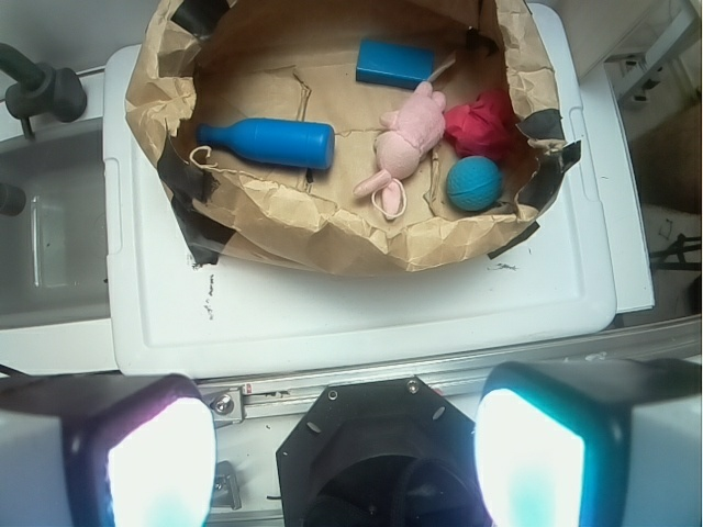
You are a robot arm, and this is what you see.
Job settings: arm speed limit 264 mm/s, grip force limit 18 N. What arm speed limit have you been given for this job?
264 mm/s
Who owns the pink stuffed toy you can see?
I can't tell who owns the pink toy from a photo.
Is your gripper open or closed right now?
Your gripper is open, with a wide gap between its two fingers.
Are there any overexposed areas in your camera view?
Yes, the glowing areas on both gripper fingers at the bottom are washed out to near white.
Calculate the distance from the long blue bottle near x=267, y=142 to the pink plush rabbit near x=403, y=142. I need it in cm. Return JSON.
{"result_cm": 10.1}
